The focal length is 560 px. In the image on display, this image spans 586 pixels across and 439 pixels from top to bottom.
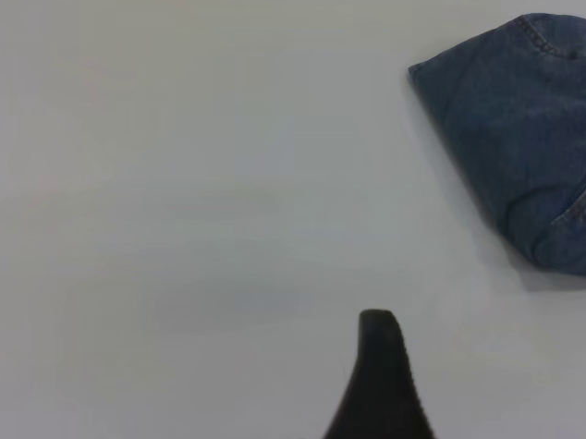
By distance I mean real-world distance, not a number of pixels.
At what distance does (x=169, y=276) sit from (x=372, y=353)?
0.36 m

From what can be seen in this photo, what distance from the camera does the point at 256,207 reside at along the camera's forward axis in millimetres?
475

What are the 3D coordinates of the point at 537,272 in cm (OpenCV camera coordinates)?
(20.1, 4.3, 46.6)

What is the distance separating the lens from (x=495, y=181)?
470 millimetres

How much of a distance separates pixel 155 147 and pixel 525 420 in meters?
0.36

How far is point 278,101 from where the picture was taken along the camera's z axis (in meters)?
0.53

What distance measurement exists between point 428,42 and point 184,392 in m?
0.42

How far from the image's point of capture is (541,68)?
50.9 centimetres

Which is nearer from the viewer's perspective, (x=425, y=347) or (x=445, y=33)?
(x=425, y=347)

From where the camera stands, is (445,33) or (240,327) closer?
(240,327)

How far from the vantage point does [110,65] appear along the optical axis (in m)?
0.54

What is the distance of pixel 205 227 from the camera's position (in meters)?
0.46

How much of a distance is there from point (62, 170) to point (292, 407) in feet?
0.88

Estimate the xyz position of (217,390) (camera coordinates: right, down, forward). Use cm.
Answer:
(-5.3, 12.1, 40.1)

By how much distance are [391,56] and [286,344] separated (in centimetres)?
31.5

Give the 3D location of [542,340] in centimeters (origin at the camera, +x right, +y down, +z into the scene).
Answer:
(19.2, 9.4, 43.7)

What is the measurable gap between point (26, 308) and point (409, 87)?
388 mm

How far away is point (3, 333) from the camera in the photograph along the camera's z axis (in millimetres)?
410

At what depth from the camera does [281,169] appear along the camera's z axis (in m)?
0.49

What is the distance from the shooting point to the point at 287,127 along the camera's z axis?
0.52 m
